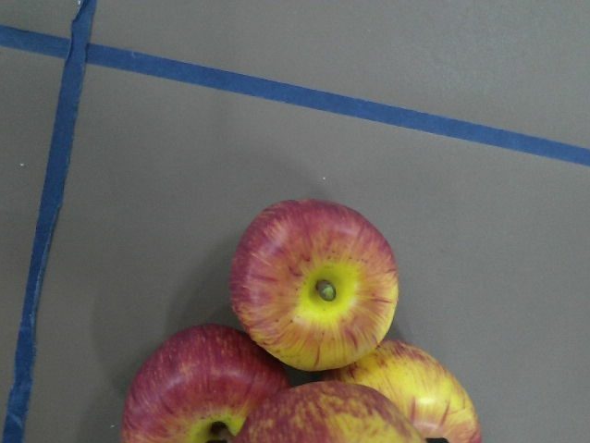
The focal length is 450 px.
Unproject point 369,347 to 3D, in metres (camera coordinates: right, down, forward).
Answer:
(0.029, 0.048, 0.172)

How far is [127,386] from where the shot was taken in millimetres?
212

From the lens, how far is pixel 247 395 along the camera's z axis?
0.566ft

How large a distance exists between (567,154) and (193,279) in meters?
0.204

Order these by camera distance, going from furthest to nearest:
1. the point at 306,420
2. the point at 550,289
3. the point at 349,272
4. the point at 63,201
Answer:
the point at 550,289 → the point at 63,201 → the point at 349,272 → the point at 306,420

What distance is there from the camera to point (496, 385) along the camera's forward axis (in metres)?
0.230

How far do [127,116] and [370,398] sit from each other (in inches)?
6.29

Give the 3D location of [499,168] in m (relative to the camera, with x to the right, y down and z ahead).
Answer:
(0.107, -0.028, 0.228)

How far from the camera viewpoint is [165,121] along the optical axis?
0.212m

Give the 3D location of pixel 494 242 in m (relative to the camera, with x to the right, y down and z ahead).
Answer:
(0.104, 0.011, 0.229)

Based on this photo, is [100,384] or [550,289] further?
[550,289]

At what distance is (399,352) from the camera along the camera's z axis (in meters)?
0.187

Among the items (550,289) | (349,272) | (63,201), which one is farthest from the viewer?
(550,289)

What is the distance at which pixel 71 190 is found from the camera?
20.9cm

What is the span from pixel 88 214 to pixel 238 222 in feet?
0.216

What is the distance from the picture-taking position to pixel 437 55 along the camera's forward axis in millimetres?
222

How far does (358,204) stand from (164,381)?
4.52 inches

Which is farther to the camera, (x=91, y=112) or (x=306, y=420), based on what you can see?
(x=91, y=112)

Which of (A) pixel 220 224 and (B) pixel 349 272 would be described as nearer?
(B) pixel 349 272

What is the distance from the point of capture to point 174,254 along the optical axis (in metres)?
0.213

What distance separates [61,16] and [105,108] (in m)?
0.044

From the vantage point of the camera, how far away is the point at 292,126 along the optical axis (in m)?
0.217

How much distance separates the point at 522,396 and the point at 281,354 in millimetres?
148
